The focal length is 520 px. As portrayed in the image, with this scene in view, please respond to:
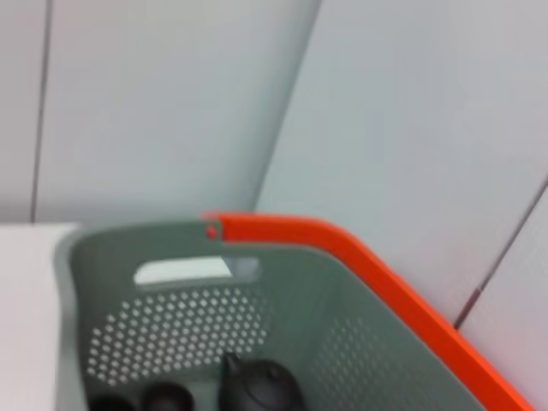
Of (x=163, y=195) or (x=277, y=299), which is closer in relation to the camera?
(x=277, y=299)

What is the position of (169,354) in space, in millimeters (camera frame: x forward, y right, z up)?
(464, -97, -130)

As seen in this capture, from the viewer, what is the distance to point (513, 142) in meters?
0.382

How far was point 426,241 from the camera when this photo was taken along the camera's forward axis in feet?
1.497

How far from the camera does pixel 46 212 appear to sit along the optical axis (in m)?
0.663

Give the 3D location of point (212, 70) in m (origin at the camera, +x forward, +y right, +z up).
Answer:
(0.644, -0.082, 0.170)

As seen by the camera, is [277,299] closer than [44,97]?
Yes

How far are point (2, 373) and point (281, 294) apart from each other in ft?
0.827

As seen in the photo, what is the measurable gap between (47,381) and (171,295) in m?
0.145

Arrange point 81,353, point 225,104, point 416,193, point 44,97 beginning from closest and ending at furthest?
point 81,353 < point 416,193 < point 44,97 < point 225,104

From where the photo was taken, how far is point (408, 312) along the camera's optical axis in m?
0.407

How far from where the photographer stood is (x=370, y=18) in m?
0.530

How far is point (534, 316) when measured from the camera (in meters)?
0.364

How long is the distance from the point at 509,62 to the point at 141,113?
0.423 metres

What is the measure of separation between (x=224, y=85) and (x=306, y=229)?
0.284 meters

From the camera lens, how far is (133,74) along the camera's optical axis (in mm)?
606

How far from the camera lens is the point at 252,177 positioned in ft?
2.502

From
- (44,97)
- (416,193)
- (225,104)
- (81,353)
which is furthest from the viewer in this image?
(225,104)

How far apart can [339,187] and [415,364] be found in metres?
0.229

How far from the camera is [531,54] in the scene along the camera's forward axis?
14.54 inches

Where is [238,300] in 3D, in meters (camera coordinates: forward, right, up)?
(0.471, -0.037, -0.083)

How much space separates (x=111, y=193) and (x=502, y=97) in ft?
1.617
